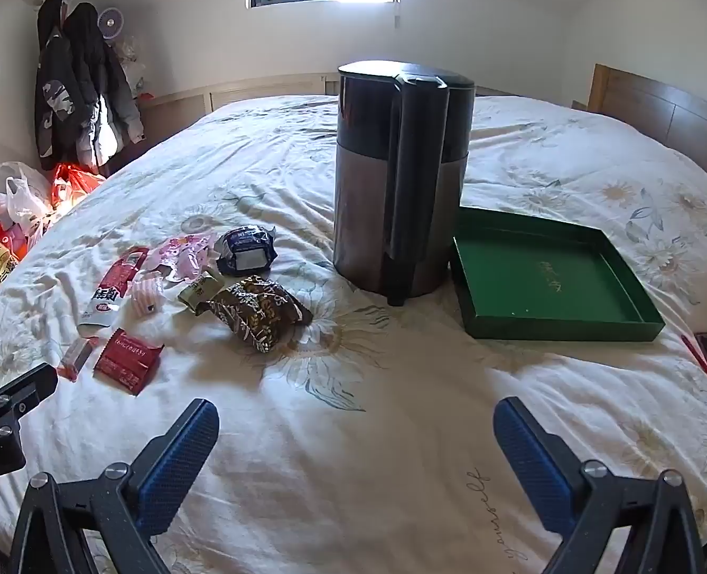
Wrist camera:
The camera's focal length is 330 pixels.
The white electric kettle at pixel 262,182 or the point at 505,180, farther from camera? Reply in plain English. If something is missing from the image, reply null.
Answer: null
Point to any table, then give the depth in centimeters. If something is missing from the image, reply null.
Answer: null
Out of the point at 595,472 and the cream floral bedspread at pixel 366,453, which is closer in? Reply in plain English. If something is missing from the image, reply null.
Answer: I'd say the point at 595,472.
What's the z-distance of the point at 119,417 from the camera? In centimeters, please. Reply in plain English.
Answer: It's roughly 20.4 cm from the lens.
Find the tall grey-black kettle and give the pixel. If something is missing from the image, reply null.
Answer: 400,178
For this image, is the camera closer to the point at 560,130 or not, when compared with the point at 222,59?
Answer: Yes.
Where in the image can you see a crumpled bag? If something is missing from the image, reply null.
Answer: 256,310
